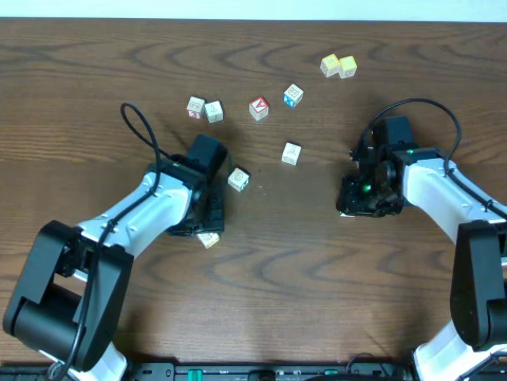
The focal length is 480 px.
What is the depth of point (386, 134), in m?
0.76
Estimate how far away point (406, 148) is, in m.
0.74
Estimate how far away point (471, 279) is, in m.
0.47
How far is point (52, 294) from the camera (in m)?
0.47
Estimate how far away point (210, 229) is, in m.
0.81
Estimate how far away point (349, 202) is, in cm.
82.8
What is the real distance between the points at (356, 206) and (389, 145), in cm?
13.1
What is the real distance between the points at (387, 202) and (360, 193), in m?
0.05
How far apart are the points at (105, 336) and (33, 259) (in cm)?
10.3
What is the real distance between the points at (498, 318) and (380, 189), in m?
0.33
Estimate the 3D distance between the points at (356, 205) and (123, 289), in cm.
48.0
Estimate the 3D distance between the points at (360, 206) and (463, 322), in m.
0.35
